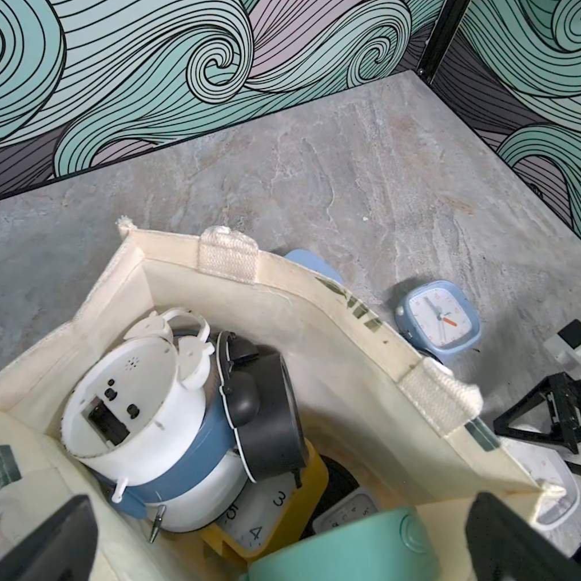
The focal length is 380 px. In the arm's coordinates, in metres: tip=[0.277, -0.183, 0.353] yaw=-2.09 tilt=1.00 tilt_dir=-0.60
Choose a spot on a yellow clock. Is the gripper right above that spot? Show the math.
Yellow clock: pixel (264, 520)
Where the gripper would land: (242, 518)
Error right in the image ≈ 0.018 m
Error up in the image ≈ -0.003 m
Image right, in the arm's axes = (cos(yaw), sin(yaw)) = (cos(-2.09), sin(-2.09)) = (-0.496, -0.868)
Image up, in the arm's axes = (-sin(yaw), cos(yaw)) = (0.868, -0.496)
Move = error right * image right + error up * image up = 0.018 * (-0.496, -0.868) + (-0.003) * (0.868, -0.496) = (-0.012, -0.014) m
Target = tip + move = (0.277, -0.183) + (-0.012, -0.014) = (0.265, -0.197) m
Distance to move = sqrt((-0.012)^2 + (-0.014)^2) = 0.018 m
Lined up (within 0.02 m)? 0.018 < 0.02, so yes
